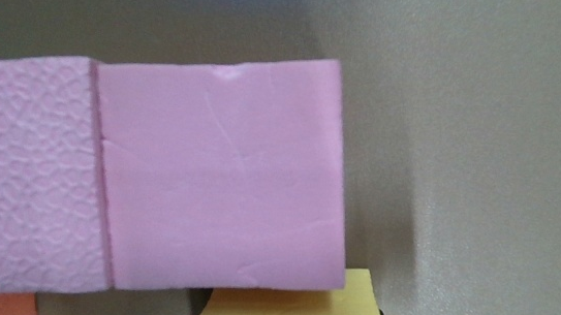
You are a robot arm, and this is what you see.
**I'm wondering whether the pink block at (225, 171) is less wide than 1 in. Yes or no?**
no

